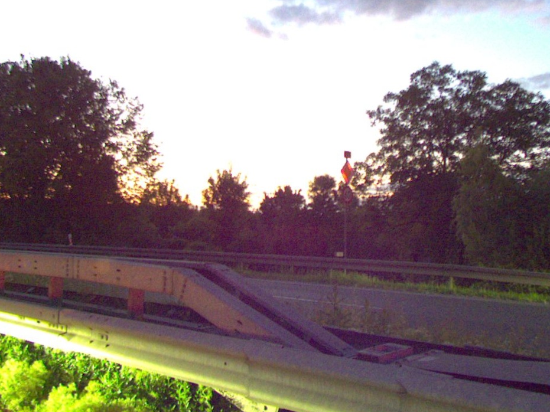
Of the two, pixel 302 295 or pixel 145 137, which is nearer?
pixel 302 295

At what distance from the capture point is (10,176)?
32693mm

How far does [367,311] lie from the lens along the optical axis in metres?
11.4

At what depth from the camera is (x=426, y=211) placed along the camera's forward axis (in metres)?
31.9

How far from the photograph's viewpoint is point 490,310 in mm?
12169

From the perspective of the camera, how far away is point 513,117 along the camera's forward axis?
31.8 meters

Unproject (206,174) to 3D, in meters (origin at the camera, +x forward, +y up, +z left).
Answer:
(43.53, 2.27, 5.05)

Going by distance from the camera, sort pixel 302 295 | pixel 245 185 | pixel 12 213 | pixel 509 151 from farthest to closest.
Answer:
pixel 245 185 → pixel 12 213 → pixel 509 151 → pixel 302 295

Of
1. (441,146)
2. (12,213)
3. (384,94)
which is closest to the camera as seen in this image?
(441,146)

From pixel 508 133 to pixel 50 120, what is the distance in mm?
24553

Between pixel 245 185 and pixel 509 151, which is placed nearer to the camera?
pixel 509 151

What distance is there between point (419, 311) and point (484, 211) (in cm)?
952

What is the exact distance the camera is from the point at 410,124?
33494 millimetres

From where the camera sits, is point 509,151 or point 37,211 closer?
point 509,151

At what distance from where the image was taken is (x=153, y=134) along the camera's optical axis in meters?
39.4

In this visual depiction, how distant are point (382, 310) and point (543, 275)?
16.4ft

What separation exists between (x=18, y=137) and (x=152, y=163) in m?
7.54

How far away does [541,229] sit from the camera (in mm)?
17689

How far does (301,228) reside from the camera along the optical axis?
122 feet

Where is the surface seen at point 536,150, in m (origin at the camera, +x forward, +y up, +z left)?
(33.68, 3.05, -14.96)

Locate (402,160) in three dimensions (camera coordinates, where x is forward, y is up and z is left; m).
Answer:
(33.24, 2.49, -7.22)

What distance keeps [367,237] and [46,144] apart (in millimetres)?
19313

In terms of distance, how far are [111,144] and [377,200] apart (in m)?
16.0
